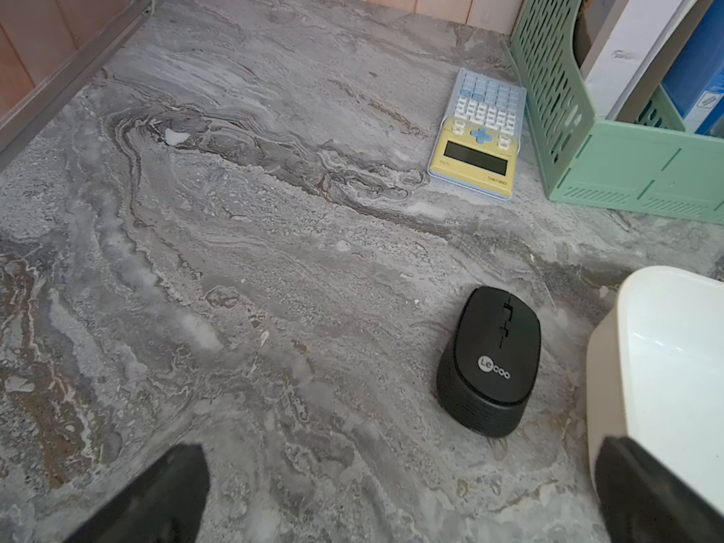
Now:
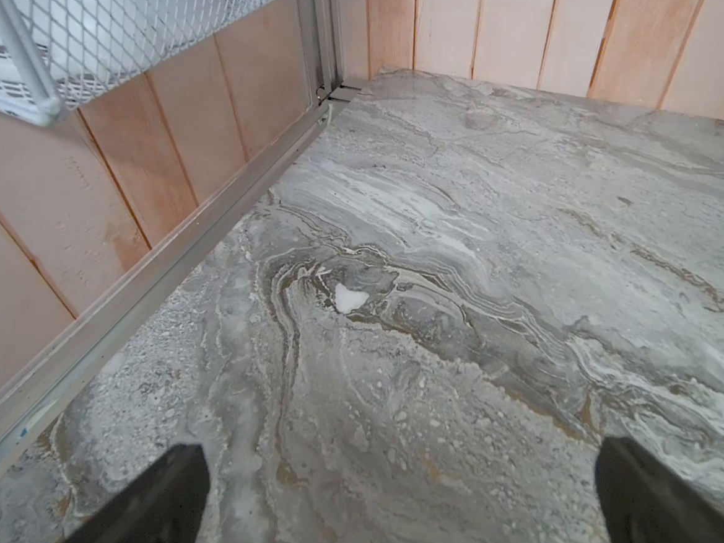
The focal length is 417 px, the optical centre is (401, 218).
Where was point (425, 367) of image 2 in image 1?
[228, 170]
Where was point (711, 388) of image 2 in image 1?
[390, 168]
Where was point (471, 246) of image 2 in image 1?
[264, 103]
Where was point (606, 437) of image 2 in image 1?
[329, 193]
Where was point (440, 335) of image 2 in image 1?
[239, 153]
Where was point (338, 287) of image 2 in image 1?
[167, 130]
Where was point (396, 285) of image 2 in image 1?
[209, 128]
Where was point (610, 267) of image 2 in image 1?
[353, 113]
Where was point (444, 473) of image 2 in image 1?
[236, 214]
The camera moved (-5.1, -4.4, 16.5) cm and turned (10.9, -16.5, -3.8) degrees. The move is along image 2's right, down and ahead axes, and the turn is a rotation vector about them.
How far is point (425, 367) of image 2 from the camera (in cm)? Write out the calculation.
Same point in image 1: (228, 170)
Lens distortion: small, but non-square pixels can throw off triangulation
Depth by eye ~ 21.0 cm
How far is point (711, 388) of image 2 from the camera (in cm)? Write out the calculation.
Same point in image 1: (390, 168)
Lens distortion: small, but non-square pixels can throw off triangulation
Depth by eye ~ 20.1 cm
